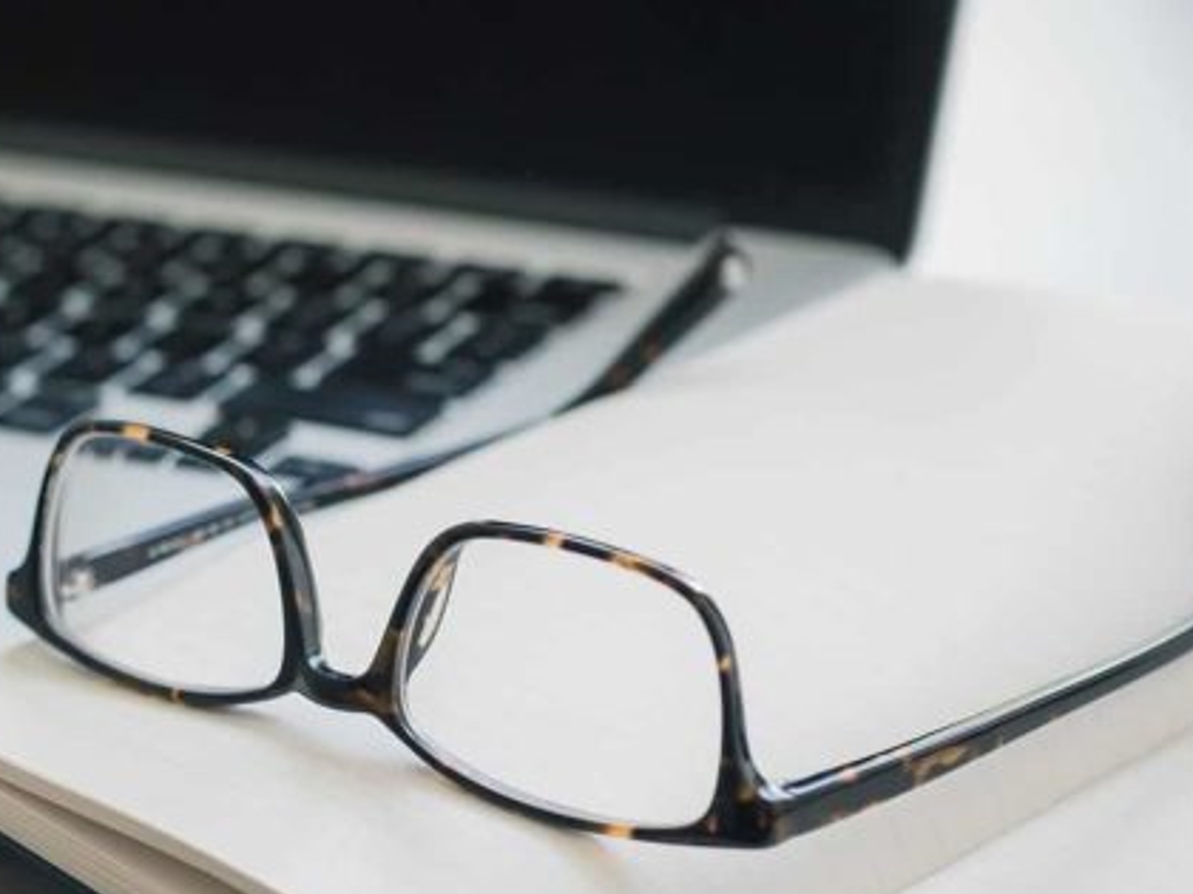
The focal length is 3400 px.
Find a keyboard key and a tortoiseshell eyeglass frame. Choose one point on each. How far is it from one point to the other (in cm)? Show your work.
Keyboard key: at (339, 407), depth ≈ 70.1 cm
Tortoiseshell eyeglass frame: at (737, 776), depth ≈ 50.3 cm
Gap across the image ≈ 9.9 cm
Depth gap = 70.1 - 50.3 = 19.8 cm
Straight-line distance = √(gap across the image² + depth gap²) = √(9.9² + 19.8²) = 22.1 cm
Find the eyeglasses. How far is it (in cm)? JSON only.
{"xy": [509, 639], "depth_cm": 55.6}
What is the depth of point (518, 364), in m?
0.735
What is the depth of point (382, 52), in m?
0.832
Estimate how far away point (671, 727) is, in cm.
53.5
